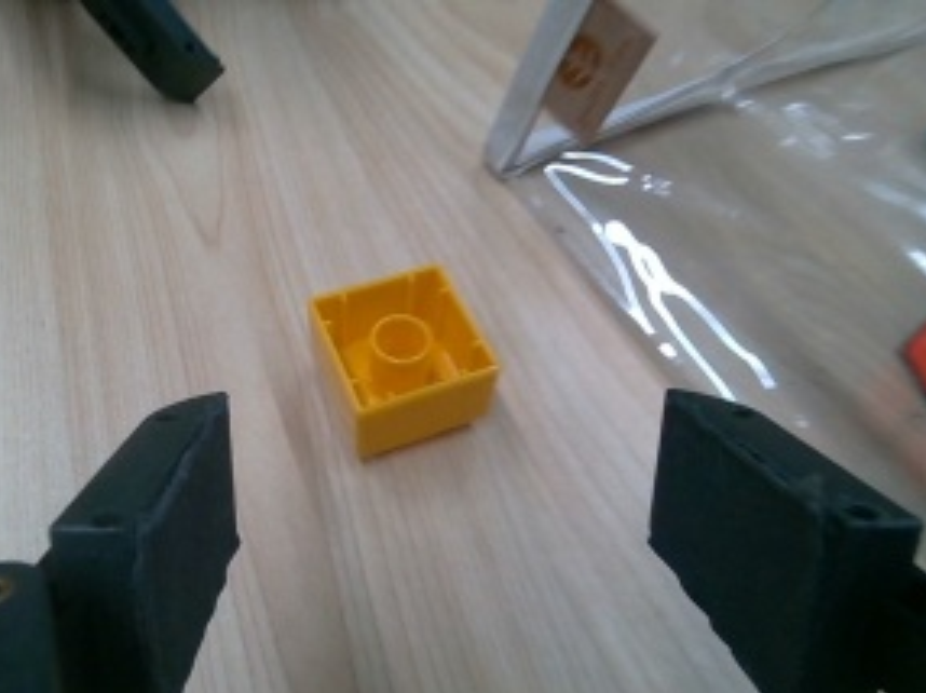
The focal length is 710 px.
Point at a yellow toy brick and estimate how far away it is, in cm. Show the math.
Position in the image: (403, 341)
Opposite edges: (382, 280), (436, 432)
Apparent size = sqrt((436 - 382)^2 + (432 - 280)^2) = 161 px
Physical size: about 3.6 cm
Distance = focal length * physical size / apparent size = 710 * 3.6 / 161 = 15.9 cm
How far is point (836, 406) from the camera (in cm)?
16.9
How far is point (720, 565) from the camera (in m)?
0.085
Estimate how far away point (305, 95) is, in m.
0.232
